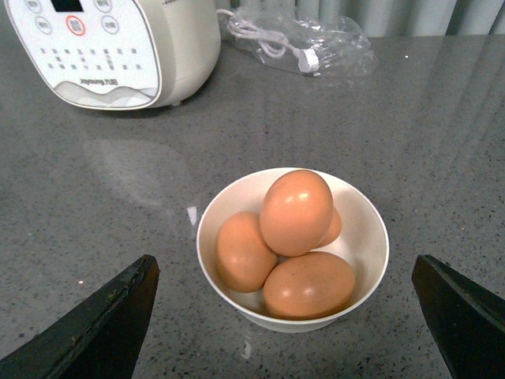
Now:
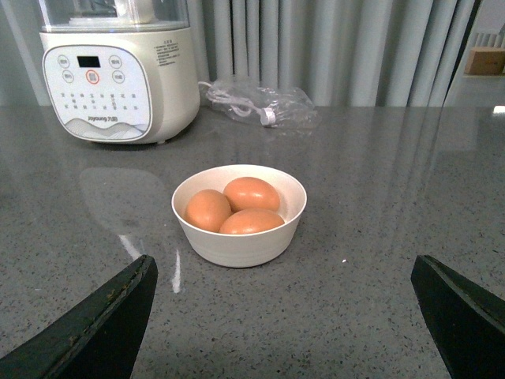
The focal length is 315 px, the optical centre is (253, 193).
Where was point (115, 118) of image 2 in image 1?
[114, 81]
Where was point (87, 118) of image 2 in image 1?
[80, 81]
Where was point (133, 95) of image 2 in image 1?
[134, 51]
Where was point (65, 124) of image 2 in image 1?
[53, 88]
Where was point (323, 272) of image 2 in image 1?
[405, 339]
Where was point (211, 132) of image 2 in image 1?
[236, 84]
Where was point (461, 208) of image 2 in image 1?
out of view
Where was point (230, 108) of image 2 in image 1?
[259, 48]
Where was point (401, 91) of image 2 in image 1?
[485, 11]
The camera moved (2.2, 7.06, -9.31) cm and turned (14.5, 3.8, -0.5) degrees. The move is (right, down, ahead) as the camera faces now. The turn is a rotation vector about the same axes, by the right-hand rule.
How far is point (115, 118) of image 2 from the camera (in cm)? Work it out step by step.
Match in image 1: (114, 81)
Lens distortion: small
Corrected for the turn = (114, 81) rotated by (-14.5, -3.8, 0.5) degrees = (97, 162)
Shift in y = 162 - 118 = 44 px
Pixels from centre = 162 - 193 = -31 px
Depth = (focal length · move down - pixels from centre · move ahead) / shift = (315 · 7.06 - (-31) · (-9.31)) / 44 = (2223.9 - 288.61) / 44 = 1935.29 / 44 = 44.0 cm
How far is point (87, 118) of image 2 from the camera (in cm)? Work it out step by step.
Match in image 1: (80, 81)
Lens distortion: small
Corrected for the turn = (80, 81) rotated by (-14.5, -3.8, 0.5) degrees = (63, 161)
Shift in y = 161 - 118 = 43 px
Pixels from centre = 161 - 193 = -32 px
Depth = (focal length · move down - pixels from centre · move ahead) / shift = (315 · 7.06 - (-32) · (-9.31)) / 43 = (2223.9 - 297.92) / 43 = 1925.98 / 43 = 44.8 cm
